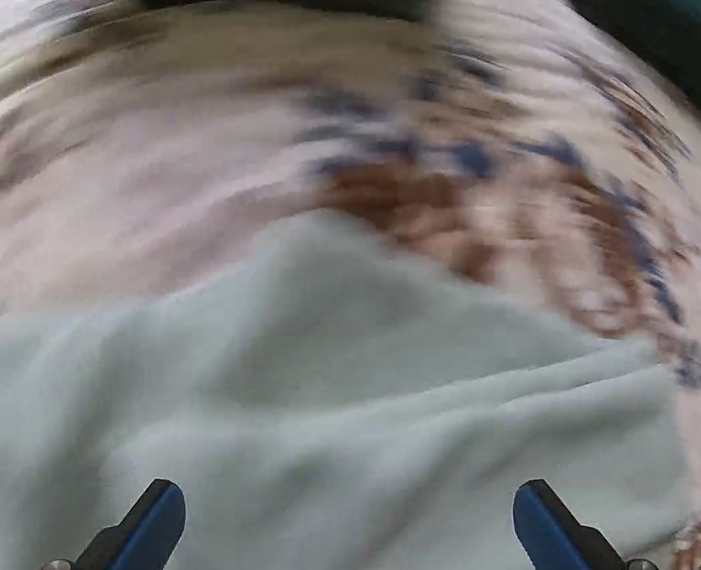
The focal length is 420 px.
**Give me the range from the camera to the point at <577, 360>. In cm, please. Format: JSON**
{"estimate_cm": 25.4}

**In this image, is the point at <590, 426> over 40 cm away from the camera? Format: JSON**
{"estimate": false}

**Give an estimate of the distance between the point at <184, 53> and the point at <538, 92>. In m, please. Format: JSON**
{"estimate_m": 0.334}

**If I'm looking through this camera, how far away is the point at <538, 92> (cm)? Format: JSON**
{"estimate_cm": 37.0}

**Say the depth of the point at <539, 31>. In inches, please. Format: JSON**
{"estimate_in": 16.8}

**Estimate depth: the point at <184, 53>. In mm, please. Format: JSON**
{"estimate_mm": 281}

